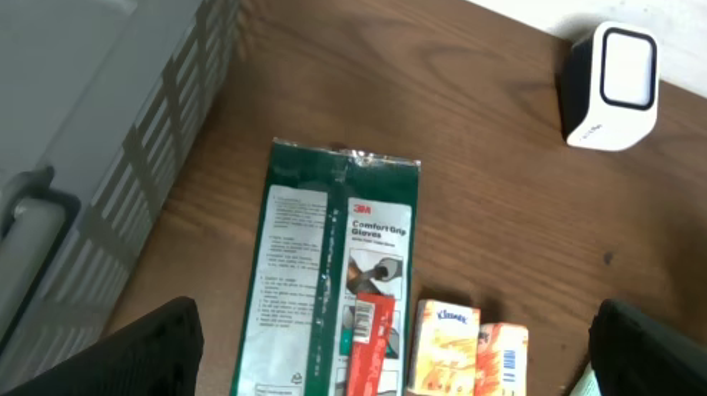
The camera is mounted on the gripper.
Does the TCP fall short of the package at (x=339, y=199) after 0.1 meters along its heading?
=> yes
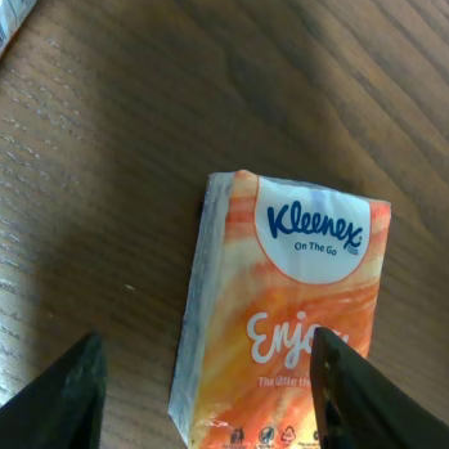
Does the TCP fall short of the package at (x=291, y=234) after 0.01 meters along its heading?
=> yes
